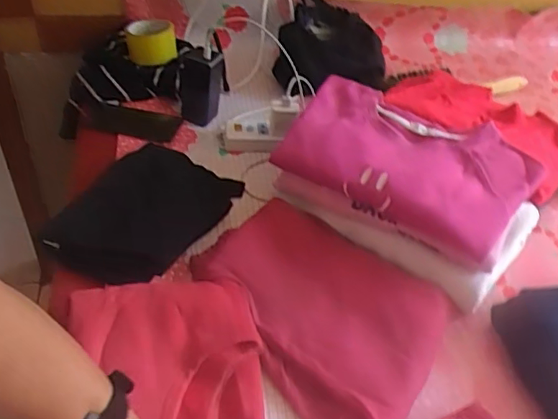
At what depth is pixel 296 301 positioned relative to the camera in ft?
2.314

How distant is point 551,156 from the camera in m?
0.944

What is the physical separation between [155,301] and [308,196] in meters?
0.276

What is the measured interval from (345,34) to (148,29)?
38.8cm

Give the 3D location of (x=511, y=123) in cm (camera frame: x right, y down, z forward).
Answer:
(40.3, -14.9, 99.2)

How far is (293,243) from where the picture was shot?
0.775 meters

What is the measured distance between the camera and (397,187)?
752mm

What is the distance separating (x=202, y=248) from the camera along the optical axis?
834mm

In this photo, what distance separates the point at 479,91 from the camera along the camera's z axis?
1035 mm

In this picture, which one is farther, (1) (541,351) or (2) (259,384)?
(1) (541,351)

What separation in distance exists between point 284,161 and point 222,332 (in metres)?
0.259

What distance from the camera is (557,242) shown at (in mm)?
915

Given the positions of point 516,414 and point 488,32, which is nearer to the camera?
point 516,414

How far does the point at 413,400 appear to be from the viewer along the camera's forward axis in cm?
66.0

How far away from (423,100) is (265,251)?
1.459 feet

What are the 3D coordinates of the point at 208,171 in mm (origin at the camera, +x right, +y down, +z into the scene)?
(-113, -61, 920)

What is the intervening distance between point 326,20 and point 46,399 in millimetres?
926

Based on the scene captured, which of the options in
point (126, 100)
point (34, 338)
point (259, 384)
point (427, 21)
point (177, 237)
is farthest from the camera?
point (427, 21)

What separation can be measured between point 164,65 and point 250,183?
0.963ft

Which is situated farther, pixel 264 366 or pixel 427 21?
pixel 427 21

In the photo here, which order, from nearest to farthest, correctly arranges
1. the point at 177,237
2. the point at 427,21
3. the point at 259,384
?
the point at 259,384 < the point at 177,237 < the point at 427,21

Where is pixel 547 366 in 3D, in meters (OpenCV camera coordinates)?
(0.338, 0.198, 0.721)

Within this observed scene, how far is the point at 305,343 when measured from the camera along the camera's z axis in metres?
0.680
